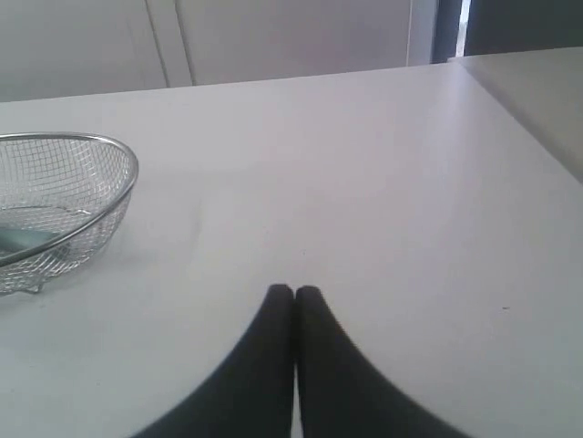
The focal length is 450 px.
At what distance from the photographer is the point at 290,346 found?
0.093 m

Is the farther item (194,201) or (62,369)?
(194,201)

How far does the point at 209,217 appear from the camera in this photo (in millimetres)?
417

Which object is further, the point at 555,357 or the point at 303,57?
the point at 303,57

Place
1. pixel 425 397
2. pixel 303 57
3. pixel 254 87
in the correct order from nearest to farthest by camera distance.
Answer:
pixel 425 397
pixel 254 87
pixel 303 57

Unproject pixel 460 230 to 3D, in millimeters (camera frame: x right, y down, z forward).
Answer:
(141, 25, 376)

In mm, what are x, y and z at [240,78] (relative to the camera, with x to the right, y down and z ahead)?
(-131, -315, 1162)

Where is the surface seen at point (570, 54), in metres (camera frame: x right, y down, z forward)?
(0.438, -0.228, 0.710)

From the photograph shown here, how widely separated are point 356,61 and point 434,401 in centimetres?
101.8

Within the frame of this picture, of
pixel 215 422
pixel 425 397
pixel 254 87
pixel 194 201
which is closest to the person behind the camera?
pixel 215 422

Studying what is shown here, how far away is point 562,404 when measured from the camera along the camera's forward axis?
248 millimetres

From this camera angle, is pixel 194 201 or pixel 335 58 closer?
pixel 194 201

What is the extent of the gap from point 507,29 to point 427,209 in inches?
29.41

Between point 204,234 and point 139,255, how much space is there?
5.6 centimetres

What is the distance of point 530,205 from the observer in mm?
397

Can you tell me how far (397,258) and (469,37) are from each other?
89.7cm

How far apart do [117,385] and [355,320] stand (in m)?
0.156

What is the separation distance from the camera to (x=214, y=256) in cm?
37.2

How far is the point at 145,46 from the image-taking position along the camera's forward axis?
1103mm

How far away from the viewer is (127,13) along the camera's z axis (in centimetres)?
105.9

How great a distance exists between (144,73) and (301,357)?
116.4 cm

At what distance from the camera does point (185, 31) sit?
3.583 ft

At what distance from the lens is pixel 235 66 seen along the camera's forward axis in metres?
1.145
